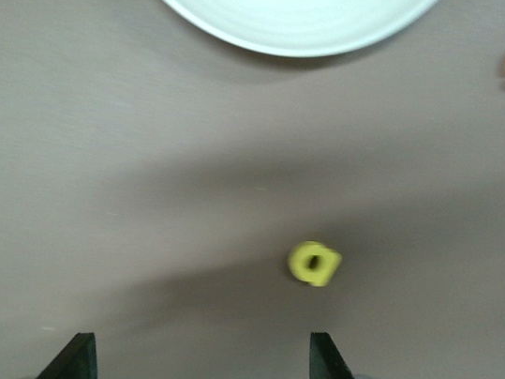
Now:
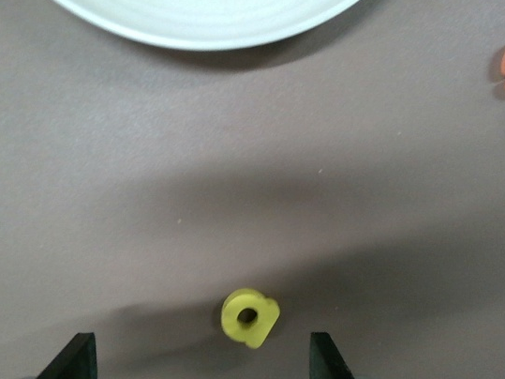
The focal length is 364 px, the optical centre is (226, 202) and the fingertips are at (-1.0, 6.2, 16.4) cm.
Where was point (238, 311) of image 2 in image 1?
[305, 258]
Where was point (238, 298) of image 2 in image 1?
[304, 248]
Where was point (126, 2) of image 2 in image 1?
[219, 11]
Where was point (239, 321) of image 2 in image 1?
[306, 266]
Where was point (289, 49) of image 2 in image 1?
[350, 54]
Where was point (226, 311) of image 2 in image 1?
[293, 259]
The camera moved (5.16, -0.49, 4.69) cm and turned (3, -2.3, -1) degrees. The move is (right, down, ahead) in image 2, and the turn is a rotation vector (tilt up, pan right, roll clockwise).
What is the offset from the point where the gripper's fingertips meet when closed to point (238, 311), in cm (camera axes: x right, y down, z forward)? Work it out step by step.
In image 1: (305, 258)
Lens distortion: small
Corrected for the turn = (305, 258) rotated by (-3, 2.3, 1) degrees = (320, 280)
Parallax in x = 320 − 238 = 82 px
Pixels from centre = 320 − 226 = 94 px
Depth = (focal length × move right − pixels from centre × move ahead) ÷ parallax = (364 × 5.16 − 94 × 4.69) ÷ 82 = (1878.24 − 440.86) ÷ 82 = 1437.38 ÷ 82 = 17.5 cm
Right of the camera = (x − centre x) × depth ÷ focal length = (238 − 226) × 17.5 ÷ 364 = 0.6 cm
Down from the camera = (y − centre y) × depth ÷ focal length = (311 − 202) × 17.5 ÷ 364 = 5.2 cm
Offset = (right, down, depth) − fingertips = (0.6, 5.2, 17.5) − (-1.0, 6.2, 16.4) = (1.6, -1.0, 1.1) cm
Between the fingers? maybe
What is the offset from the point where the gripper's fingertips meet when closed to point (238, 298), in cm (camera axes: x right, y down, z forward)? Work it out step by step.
In image 1: (304, 248)
Lens distortion: small
Corrected for the turn = (304, 248) rotated by (-3, 2.3, 1) degrees = (319, 270)
Parallax in x = 319 − 238 = 81 px
Pixels from centre = 319 − 226 = 93 px
Depth = (focal length × move right − pixels from centre × move ahead) ÷ parallax = (364 × 5.16 − 93 × 4.69) ÷ 81 = (1878.24 − 436.17) ÷ 81 = 1442.07 ÷ 81 = 17.8 cm
Right of the camera = (x − centre x) × depth ÷ focal length = (238 − 226) × 17.8 ÷ 364 = 0.6 cm
Down from the camera = (y − centre y) × depth ÷ focal length = (298 − 202) × 17.8 ÷ 364 = 4.7 cm
Offset = (right, down, depth) − fingertips = (0.6, 4.7, 17.8) − (-1.0, 6.2, 16.4) = (1.6, -1.5, 1.4) cm
Between the fingers? no
